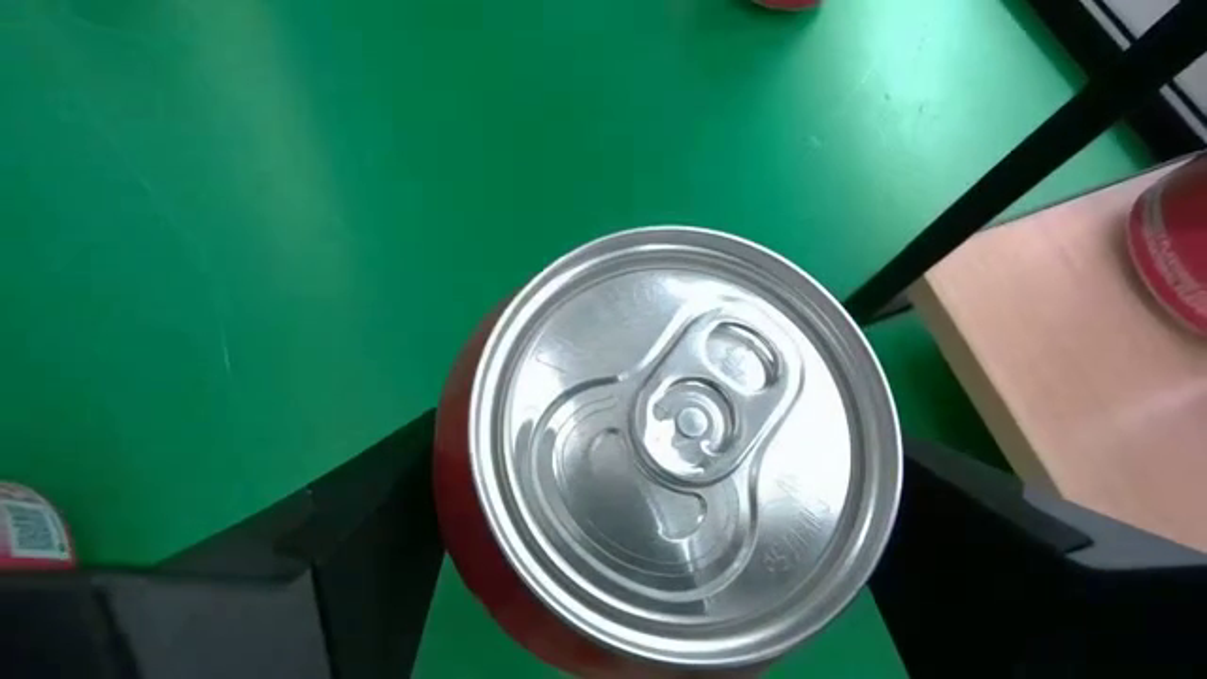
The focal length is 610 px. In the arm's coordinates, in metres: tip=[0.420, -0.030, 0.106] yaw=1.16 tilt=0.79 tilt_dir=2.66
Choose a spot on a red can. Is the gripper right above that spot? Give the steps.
Red can: pixel (679, 434)
Going straight down, the gripper lands at: (659, 438)
Offset right in the picture ≈ -0.004 m
Offset up in the picture ≈ -0.011 m
Picture right, in the arm's axes = (cos(yaw), sin(yaw)) = (cos(1.16), sin(1.16)) = (0.399, 0.917)
Picture up, in the arm's axes = (-sin(yaw), cos(yaw)) = (-0.917, 0.399)
Move = offset right × picture right + offset up × picture up = -0.004 × (0.399, 0.917) + (-0.011) × (-0.917, 0.399) = (0.008, -0.008) m
New position = tip + move = (0.420, -0.030) + (0.008, -0.008) = (0.428, -0.038) m
Distance to move = √(0.008² + (-0.008)²) = 0.011 m
Lined up (within 0.02 m)? 0.011 < 0.02, so yes
